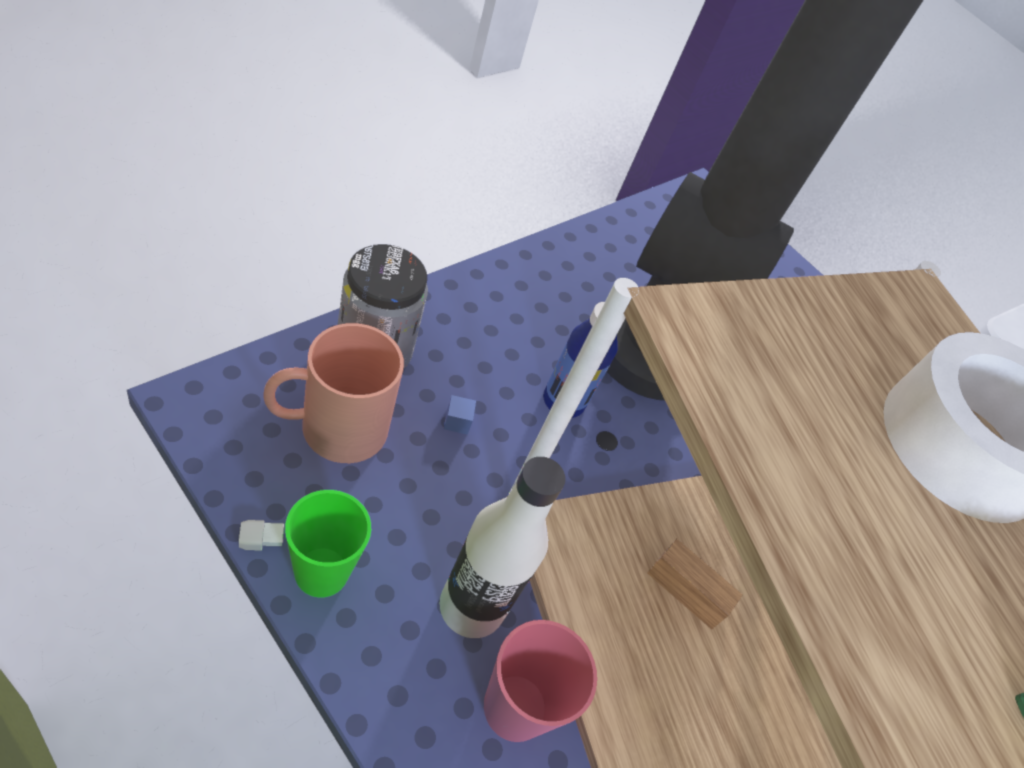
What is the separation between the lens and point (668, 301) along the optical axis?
1.765 ft

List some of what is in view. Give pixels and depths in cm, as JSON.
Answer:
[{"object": "jar", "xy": [386, 293], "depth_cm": 75.5}, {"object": "coin", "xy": [606, 441], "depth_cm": 86.8}]

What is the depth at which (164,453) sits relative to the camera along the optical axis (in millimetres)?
744

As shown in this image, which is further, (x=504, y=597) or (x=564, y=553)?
(x=564, y=553)

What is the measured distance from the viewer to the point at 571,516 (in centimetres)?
78.5

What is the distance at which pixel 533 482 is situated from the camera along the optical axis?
1.770 ft

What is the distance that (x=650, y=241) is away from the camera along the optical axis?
0.796 m

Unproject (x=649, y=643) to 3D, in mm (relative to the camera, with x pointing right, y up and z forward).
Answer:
(123, -233, 726)

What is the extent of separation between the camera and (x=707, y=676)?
0.721m

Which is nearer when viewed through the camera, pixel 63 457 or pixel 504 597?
pixel 504 597

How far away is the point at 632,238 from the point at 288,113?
1.317 m

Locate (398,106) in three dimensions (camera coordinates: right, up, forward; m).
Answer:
(-0.308, 0.753, 2.195)

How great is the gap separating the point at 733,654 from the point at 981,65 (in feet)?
11.466

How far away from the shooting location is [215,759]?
1167 mm

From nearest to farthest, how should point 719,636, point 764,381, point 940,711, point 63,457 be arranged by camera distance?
point 940,711, point 764,381, point 719,636, point 63,457

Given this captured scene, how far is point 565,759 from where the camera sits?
664 mm

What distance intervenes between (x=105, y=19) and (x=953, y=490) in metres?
2.324

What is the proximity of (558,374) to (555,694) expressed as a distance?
1.044ft
